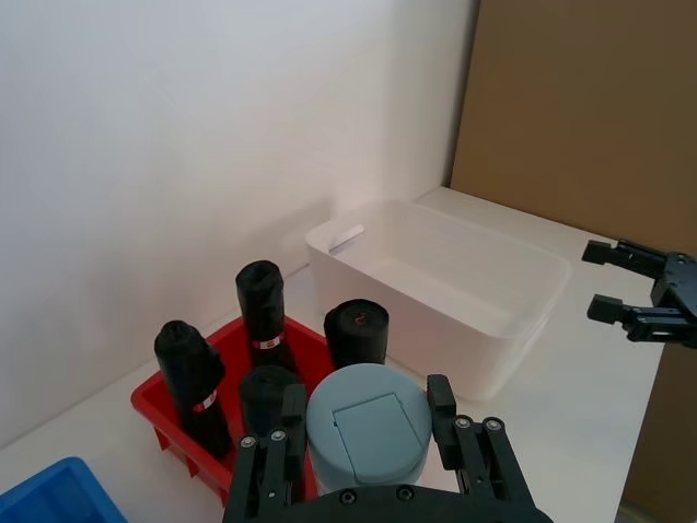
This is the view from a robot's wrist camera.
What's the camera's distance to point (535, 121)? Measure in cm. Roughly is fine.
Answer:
81
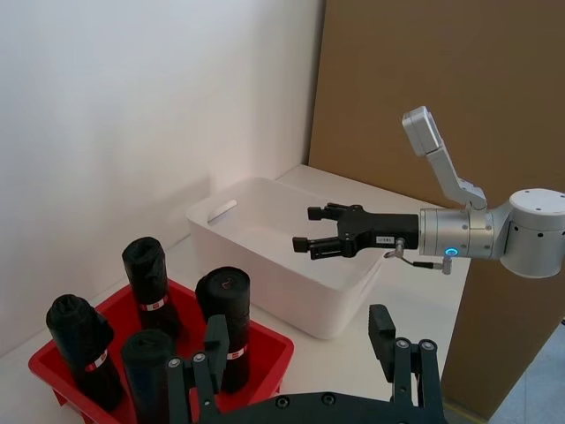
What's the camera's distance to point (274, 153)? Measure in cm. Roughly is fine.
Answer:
88
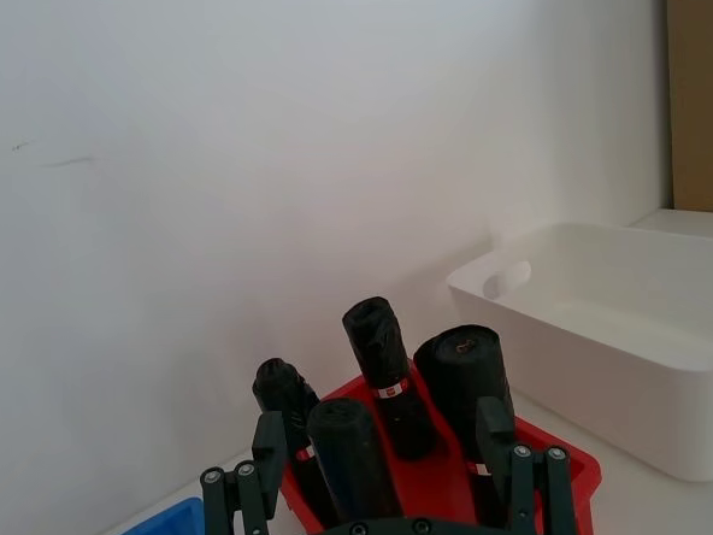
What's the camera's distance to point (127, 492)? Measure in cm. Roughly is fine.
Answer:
49
